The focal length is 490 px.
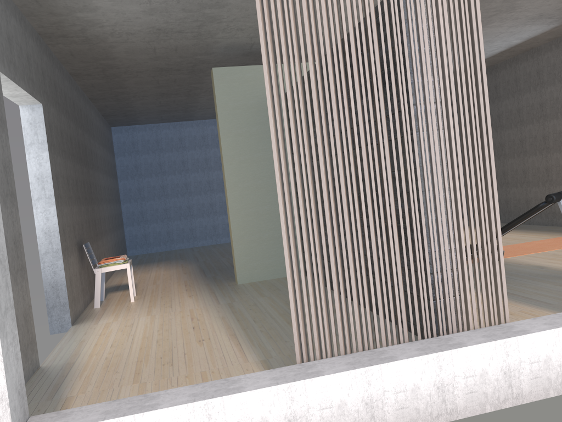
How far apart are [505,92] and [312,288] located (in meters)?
7.45

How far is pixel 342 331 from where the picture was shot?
88.0 inches

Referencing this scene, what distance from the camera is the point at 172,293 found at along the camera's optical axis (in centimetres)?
557

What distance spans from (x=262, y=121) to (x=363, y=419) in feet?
13.7

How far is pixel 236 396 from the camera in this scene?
191 centimetres

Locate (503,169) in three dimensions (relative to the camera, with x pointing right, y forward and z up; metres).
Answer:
(3.90, 8.52, 0.73)

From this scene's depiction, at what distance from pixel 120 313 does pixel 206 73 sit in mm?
3579

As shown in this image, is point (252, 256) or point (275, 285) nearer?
point (275, 285)

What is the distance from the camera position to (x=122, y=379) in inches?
116

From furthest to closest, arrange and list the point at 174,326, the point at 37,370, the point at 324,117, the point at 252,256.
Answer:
the point at 252,256
the point at 174,326
the point at 37,370
the point at 324,117

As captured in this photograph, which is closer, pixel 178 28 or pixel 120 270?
pixel 178 28

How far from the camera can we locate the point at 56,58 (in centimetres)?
534

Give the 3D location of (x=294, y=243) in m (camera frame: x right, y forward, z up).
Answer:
(0.06, 2.19, -0.15)

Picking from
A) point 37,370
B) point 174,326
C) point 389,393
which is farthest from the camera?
point 174,326

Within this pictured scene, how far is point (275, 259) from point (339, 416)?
149 inches

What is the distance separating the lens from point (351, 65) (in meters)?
3.66

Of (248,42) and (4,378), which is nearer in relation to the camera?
(4,378)

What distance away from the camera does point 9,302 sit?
185 centimetres

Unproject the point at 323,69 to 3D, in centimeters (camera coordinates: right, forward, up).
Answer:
(19, 219, 63)

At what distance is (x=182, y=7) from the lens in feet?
14.4

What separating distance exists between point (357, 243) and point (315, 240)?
0.21 metres

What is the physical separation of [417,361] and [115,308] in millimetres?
3821

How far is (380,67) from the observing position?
2.25 metres
